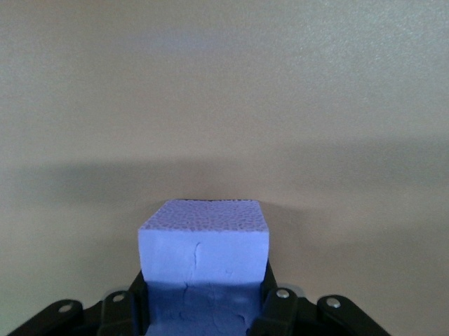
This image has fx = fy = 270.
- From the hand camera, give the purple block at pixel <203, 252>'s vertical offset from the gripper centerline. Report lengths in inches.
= 1.1 up
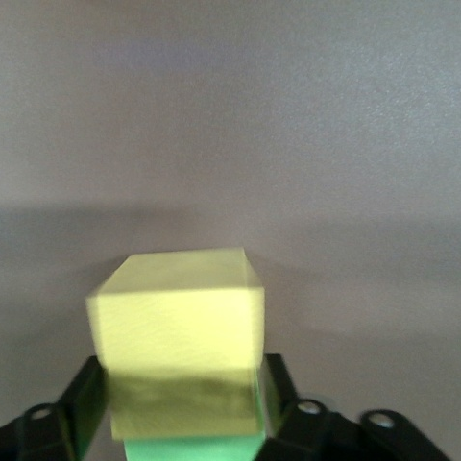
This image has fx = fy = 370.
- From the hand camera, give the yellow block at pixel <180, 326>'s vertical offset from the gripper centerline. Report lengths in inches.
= 1.2 up
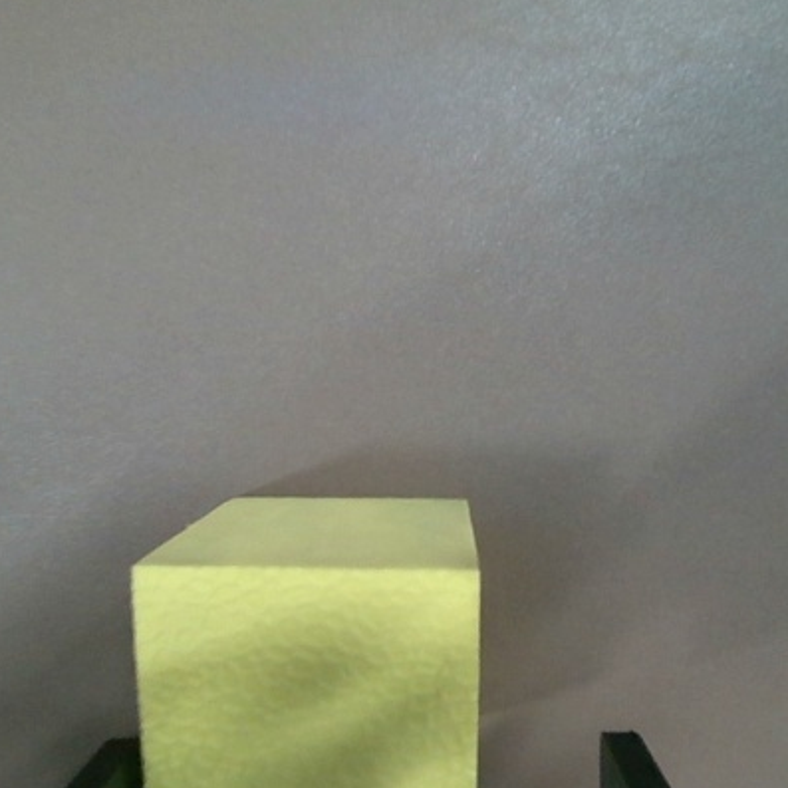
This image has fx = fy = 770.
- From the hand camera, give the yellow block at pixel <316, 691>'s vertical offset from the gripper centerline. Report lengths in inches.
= 1.1 up
